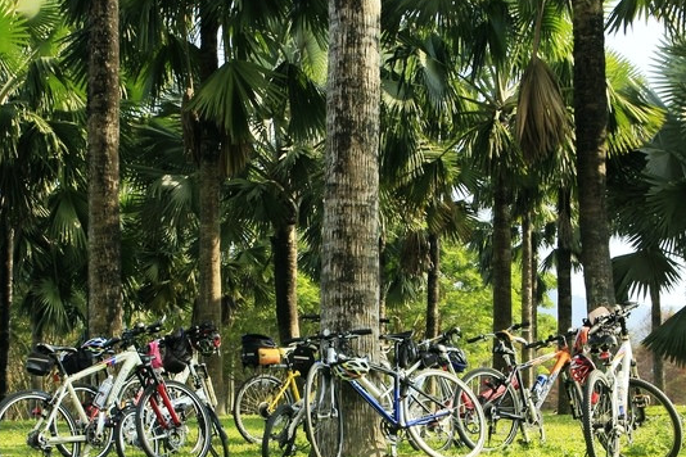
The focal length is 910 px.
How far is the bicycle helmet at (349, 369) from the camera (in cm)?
735.2
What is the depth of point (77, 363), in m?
7.336
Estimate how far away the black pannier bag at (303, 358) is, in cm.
833.6
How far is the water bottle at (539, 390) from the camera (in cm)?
842.2
